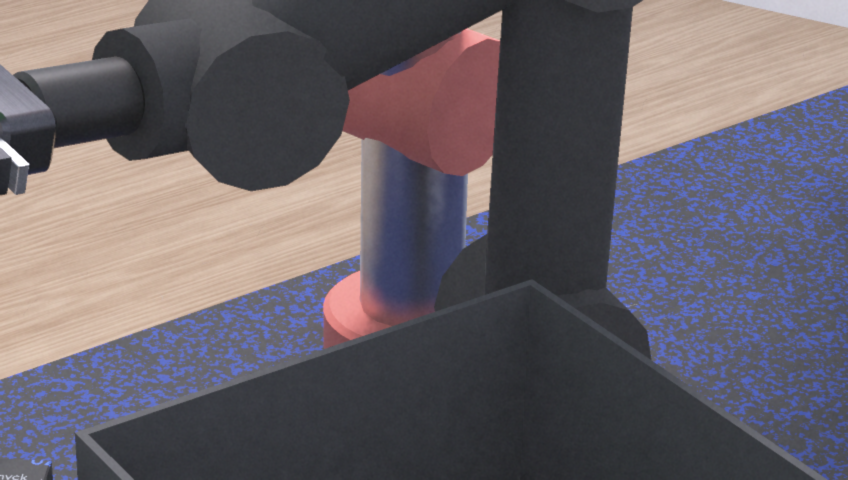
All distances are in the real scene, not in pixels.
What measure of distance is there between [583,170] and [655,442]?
0.556 feet

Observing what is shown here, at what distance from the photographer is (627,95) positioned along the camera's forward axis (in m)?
3.48

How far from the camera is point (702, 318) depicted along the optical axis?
1.54 metres

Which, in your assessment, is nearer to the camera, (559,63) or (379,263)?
(559,63)

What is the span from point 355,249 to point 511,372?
73.56 inches

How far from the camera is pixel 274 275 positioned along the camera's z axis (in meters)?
2.95

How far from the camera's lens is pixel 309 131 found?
115.4 centimetres

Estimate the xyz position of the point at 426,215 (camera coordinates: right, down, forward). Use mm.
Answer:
(2, -16, 1416)

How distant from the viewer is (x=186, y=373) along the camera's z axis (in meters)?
1.47

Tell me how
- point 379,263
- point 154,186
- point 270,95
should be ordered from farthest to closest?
point 154,186
point 379,263
point 270,95

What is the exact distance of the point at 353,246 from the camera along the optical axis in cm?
302.2

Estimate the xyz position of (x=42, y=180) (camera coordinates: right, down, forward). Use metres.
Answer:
(-0.543, -0.085, 3.172)

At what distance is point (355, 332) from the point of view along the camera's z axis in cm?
144.9

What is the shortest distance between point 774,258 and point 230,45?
2.059ft

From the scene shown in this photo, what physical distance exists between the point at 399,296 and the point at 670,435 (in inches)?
15.90

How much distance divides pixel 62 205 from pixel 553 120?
6.648 ft

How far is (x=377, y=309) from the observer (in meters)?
1.46

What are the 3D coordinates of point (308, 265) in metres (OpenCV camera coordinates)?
(-0.154, 0.034, 2.972)

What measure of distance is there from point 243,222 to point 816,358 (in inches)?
65.30

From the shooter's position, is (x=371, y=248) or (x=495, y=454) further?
(x=371, y=248)

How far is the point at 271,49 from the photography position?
1.12 m

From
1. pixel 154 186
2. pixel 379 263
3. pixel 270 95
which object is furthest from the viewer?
pixel 154 186
